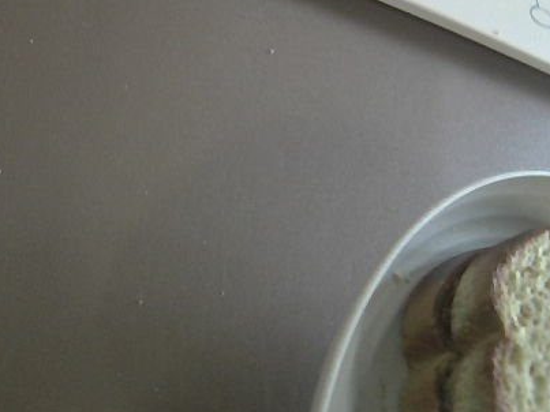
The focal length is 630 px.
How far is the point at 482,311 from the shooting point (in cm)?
16.6

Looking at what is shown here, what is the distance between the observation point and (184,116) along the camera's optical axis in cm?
23.9

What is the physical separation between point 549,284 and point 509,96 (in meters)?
0.18

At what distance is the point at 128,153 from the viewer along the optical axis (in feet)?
0.74

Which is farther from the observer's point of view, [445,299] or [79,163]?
[79,163]

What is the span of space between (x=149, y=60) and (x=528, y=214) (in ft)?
0.48

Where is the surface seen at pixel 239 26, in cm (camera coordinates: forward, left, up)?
(26.1, 1.5, 7.5)

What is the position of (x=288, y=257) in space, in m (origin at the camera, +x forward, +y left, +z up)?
(0.245, -0.005, -0.019)

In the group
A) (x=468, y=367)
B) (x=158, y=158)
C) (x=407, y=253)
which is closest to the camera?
(x=468, y=367)

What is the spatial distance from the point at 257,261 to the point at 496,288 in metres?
0.10

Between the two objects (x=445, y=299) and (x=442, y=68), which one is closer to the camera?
(x=445, y=299)

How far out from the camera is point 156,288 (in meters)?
0.22

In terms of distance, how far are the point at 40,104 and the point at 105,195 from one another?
3.9cm

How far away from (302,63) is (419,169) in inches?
2.81

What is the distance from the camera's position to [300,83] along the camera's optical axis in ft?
0.88

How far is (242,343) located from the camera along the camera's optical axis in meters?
0.23

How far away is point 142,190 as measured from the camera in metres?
0.22

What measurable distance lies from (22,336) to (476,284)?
0.440 feet

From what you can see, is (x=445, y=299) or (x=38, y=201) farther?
(x=38, y=201)

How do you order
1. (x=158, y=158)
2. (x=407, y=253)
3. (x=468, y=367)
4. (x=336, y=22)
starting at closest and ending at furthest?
(x=468, y=367)
(x=407, y=253)
(x=158, y=158)
(x=336, y=22)

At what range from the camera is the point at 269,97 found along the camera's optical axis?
0.26m

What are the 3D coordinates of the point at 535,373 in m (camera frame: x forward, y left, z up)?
(0.160, -0.064, -0.041)

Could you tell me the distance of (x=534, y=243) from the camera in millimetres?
173
